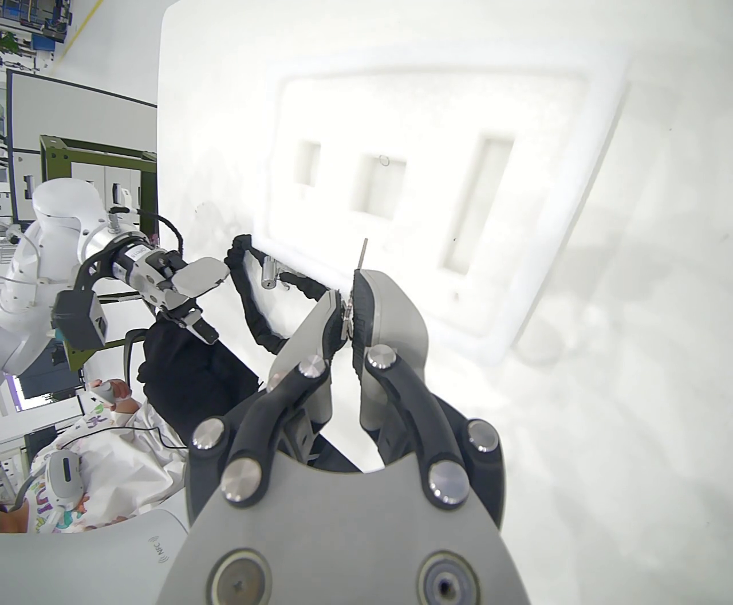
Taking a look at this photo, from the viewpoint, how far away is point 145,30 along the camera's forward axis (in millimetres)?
1974

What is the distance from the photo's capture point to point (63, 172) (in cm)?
64.3

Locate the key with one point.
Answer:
(362,255)

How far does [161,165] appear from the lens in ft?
1.886

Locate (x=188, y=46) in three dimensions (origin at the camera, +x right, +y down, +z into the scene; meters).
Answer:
(-0.299, -0.433, 0.443)

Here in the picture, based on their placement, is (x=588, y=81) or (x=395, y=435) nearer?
(x=395, y=435)

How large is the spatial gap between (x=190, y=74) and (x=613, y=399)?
2.351 ft

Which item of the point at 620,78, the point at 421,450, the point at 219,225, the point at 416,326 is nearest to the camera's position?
the point at 421,450

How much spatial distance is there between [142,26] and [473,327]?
3.443m

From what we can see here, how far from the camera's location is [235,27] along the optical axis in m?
0.363

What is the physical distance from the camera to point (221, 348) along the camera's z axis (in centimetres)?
70.5

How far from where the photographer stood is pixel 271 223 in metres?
0.326

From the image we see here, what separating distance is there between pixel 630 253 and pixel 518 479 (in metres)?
0.212

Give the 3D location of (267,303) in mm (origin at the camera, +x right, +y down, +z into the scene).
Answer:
(-141, 19, 422)

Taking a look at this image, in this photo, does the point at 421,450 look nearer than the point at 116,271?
Yes

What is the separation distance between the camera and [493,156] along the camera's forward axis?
0.180 meters

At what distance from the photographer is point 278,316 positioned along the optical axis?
0.412 metres

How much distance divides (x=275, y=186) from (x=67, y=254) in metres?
0.282
